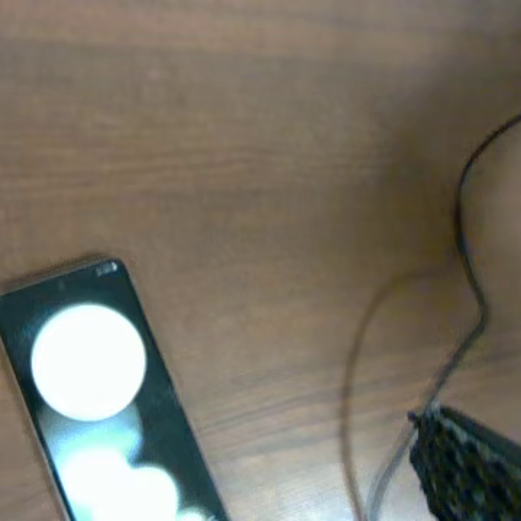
**Work out how far the gripper fingertips are from the phone at pixel [128, 468].**
153 mm.

